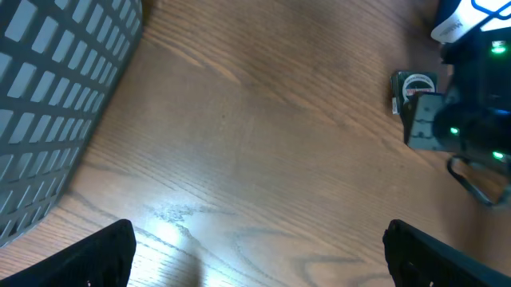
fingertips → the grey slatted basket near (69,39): 0.230 m
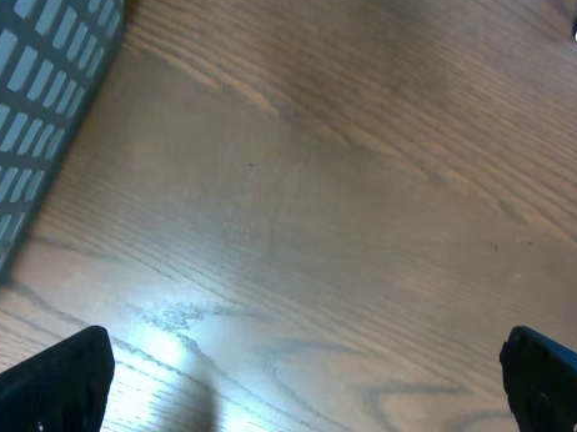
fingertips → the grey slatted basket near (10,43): 0.229 m
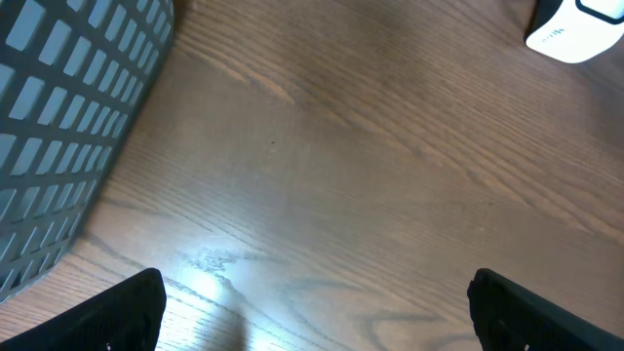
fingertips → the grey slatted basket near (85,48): 0.230 m
